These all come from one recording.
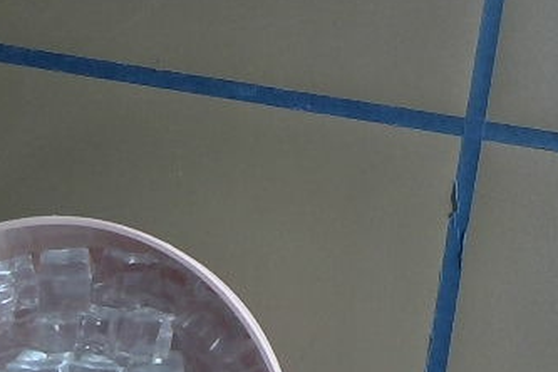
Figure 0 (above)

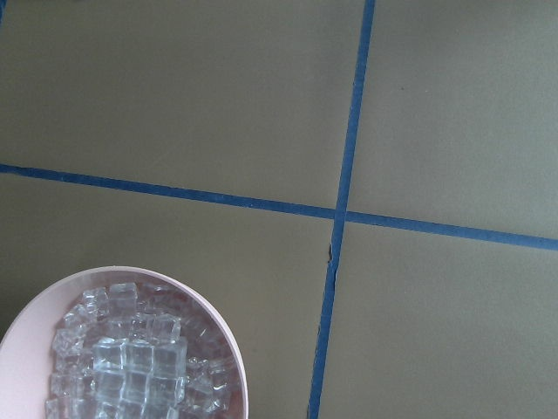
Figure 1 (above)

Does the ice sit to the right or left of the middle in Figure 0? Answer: left
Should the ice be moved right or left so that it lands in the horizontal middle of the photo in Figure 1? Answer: right
